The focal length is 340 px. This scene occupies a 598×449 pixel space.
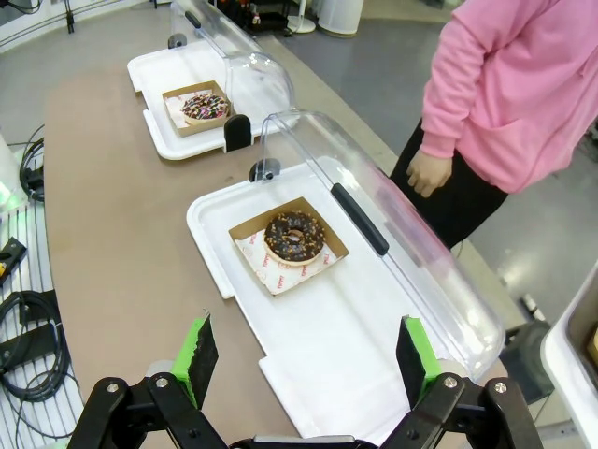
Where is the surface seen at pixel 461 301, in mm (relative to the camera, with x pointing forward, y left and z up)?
(331, -174, -75)

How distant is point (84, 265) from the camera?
47.3 cm

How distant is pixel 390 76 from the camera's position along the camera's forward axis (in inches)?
107.40

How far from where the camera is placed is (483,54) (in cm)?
44.4

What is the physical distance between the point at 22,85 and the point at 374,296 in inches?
133.48

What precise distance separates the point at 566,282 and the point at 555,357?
1844 millimetres

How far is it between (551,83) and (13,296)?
1077 millimetres

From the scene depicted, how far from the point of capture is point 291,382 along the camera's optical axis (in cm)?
41.9

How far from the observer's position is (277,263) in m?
0.514

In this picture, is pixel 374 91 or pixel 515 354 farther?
pixel 374 91

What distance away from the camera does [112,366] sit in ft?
1.308

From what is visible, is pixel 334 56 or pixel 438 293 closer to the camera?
pixel 438 293

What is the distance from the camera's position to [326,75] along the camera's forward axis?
255.5 centimetres

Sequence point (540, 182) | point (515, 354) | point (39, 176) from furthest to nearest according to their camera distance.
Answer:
1. point (540, 182)
2. point (515, 354)
3. point (39, 176)

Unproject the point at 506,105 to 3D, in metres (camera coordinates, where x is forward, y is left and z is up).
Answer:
(0.458, -0.341, 0.208)

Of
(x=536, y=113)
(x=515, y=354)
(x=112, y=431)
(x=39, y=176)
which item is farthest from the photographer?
(x=515, y=354)

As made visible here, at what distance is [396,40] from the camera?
128.38 inches

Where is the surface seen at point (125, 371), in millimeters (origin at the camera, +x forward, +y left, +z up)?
(398, 240, -193)

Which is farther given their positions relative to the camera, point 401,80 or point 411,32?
point 411,32

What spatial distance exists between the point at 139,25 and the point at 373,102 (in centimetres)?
253.7

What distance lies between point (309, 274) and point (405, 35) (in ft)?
13.057

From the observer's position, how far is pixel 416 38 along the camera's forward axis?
340.8 centimetres

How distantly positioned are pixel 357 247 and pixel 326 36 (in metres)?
3.181
